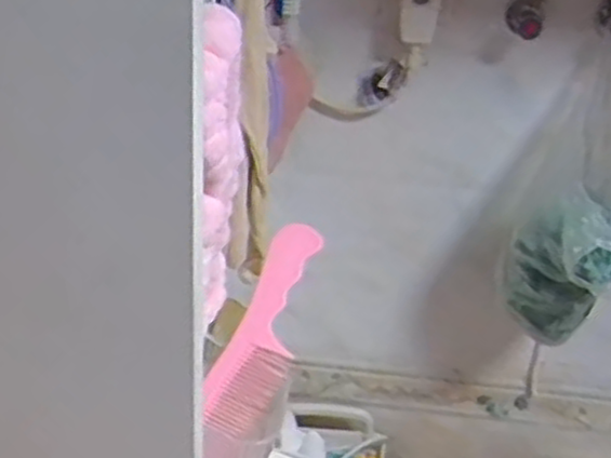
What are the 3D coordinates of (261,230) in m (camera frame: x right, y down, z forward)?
(-0.043, 0.002, 0.773)

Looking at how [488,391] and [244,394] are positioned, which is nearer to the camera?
[244,394]

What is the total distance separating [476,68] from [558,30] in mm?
102

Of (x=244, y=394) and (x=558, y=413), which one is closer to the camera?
(x=244, y=394)

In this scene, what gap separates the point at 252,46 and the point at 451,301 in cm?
59.0

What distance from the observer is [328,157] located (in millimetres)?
1056

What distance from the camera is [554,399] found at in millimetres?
1232

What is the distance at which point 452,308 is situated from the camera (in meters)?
1.161

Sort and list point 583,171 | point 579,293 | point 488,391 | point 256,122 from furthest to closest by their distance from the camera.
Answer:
point 488,391 → point 583,171 → point 579,293 → point 256,122

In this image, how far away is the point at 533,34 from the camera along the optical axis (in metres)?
0.928

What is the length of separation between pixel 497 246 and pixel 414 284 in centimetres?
13.1

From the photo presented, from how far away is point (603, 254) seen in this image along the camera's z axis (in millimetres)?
896

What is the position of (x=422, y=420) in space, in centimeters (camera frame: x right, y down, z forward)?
(18.5, 30.4, 127.6)

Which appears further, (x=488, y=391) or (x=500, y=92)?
(x=488, y=391)

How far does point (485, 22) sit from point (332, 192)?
293mm

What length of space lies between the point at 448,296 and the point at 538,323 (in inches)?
8.03

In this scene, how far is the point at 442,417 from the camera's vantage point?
1.269m

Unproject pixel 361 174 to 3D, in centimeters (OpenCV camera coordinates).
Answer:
(7.5, -7.2, 106.7)

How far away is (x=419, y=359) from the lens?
1.220m

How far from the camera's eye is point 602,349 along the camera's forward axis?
1177 millimetres

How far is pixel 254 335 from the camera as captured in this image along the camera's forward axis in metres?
0.581

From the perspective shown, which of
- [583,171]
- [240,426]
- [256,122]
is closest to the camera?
[240,426]

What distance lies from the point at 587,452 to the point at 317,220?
0.582 meters
